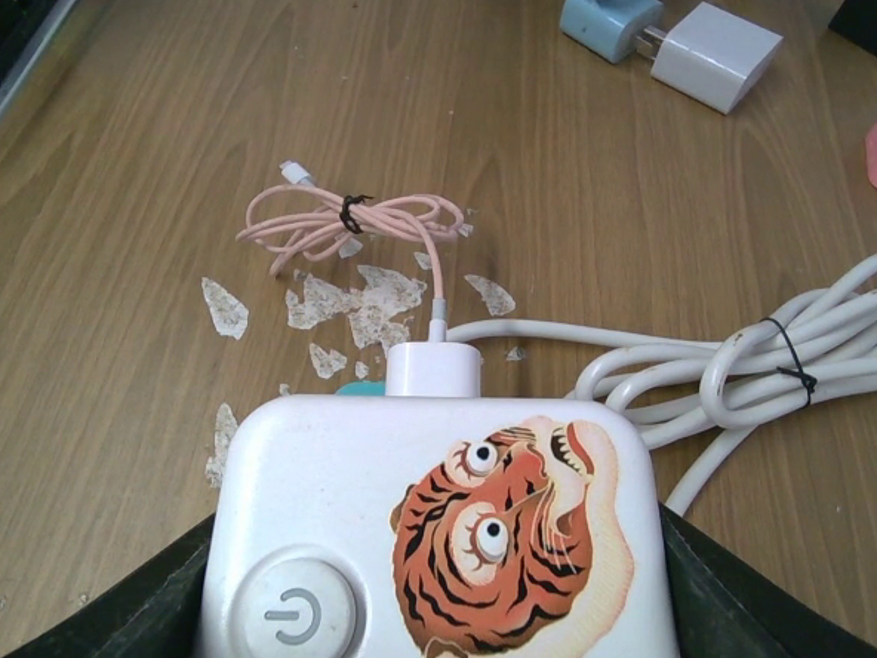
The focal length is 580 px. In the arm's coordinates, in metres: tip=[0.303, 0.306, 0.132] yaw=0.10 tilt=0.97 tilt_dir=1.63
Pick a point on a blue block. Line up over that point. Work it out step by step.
Blue block: pixel (605, 25)
Where the gripper would land: (434, 538)
Offset right in the picture: about 0.107 m
Offset up in the picture: about 0.302 m
Picture right, in the arm's axes = (cos(yaw), sin(yaw)) = (cos(0.10), sin(0.10)) = (0.995, 0.100)
Picture up, in the arm's axes = (-sin(yaw), cos(yaw)) = (-0.100, 0.995)
Move = offset right * picture right + offset up * picture up = 0.107 * (0.995, 0.100) + 0.302 * (-0.100, 0.995) = (0.076, 0.311) m
New position = tip + move = (0.303, 0.306) + (0.076, 0.311) = (0.379, 0.617) m
Distance to move = sqrt(0.076^2 + 0.311^2) = 0.320 m
Lined up before the move (within 0.02 m)? 0.320 >= 0.02, so no
